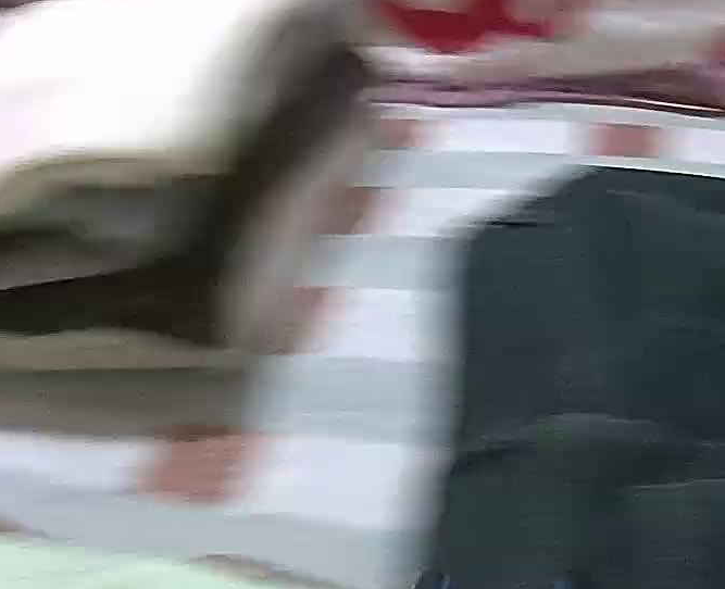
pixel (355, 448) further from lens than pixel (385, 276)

No.

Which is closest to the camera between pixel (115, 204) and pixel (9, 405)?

Pixel (115, 204).

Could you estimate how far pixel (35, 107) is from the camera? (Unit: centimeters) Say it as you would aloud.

Forty-three centimetres.

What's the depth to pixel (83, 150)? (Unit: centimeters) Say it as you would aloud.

Thirty-nine centimetres.

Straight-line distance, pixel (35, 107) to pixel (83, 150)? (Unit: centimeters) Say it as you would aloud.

Seven centimetres.

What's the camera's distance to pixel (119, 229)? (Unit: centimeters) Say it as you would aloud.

Forty-one centimetres.

